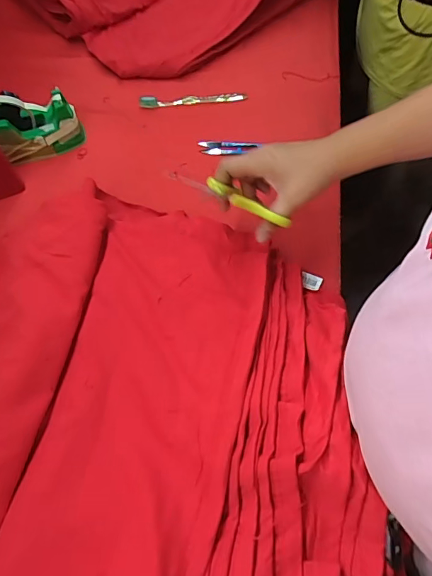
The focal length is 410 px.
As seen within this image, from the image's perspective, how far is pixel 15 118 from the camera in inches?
23.96

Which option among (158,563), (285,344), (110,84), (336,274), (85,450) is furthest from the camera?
(110,84)

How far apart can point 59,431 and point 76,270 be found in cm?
17.1

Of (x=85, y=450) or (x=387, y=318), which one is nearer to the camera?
(x=387, y=318)

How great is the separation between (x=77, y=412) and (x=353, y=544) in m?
0.303

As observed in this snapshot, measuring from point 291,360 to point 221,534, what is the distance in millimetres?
181

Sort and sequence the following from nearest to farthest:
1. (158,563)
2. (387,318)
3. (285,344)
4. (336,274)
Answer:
1. (387,318)
2. (158,563)
3. (285,344)
4. (336,274)

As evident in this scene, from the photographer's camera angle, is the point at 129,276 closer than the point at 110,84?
Yes

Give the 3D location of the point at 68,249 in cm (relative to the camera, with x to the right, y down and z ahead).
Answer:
(-16.8, -4.4, 46.9)

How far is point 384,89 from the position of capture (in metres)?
0.933

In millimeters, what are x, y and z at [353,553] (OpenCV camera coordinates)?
(132, 254, 403)

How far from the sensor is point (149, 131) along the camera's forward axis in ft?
2.202

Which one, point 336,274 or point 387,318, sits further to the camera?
point 336,274

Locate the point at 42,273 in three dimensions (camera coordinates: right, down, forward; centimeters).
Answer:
(-19.4, -1.7, 46.3)

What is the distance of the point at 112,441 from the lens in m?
0.421

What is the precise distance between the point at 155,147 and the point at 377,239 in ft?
3.983

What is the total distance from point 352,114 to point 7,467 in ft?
3.843

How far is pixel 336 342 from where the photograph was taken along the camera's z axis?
465mm

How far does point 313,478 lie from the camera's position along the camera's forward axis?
0.408 meters

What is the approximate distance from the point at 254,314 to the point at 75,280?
0.206 meters

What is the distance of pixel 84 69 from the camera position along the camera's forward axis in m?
0.729

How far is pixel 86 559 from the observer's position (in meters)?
0.372

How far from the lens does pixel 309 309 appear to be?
49.8cm
